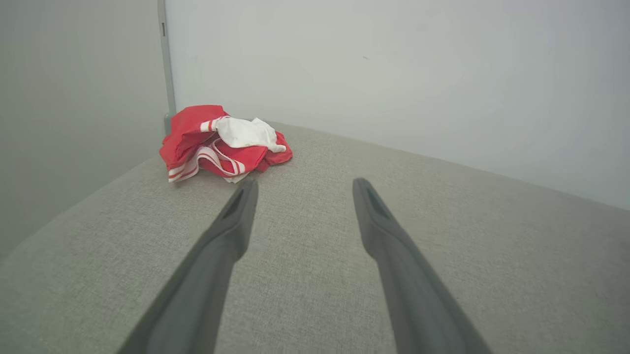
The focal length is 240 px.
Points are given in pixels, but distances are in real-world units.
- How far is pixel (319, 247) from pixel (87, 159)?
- The distance is about 712 millimeters.
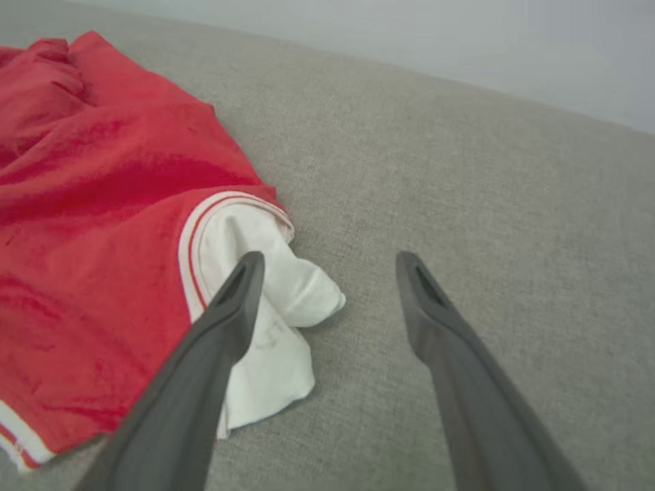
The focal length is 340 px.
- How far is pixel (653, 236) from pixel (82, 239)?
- The distance is about 371 millimeters.
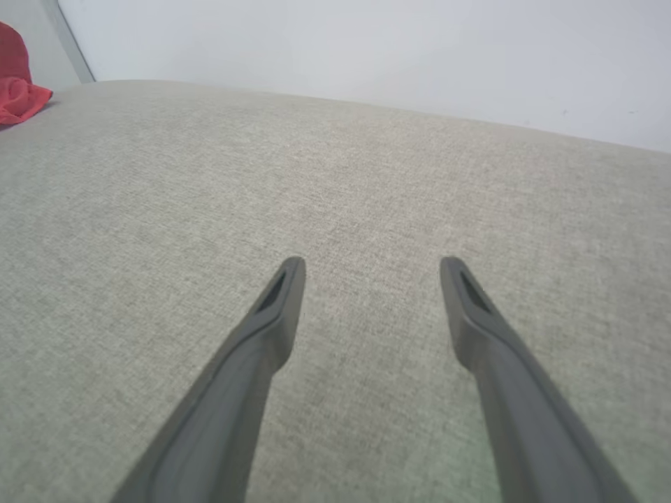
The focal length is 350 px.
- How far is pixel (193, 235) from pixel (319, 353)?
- The distance is about 98 millimeters.
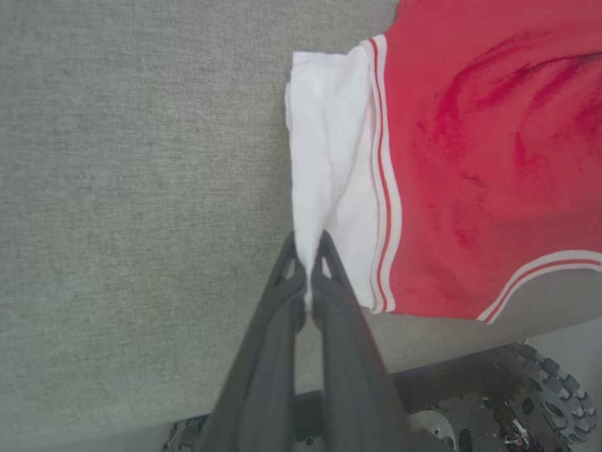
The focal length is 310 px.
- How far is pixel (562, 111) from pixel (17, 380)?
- The distance is about 382 millimeters.
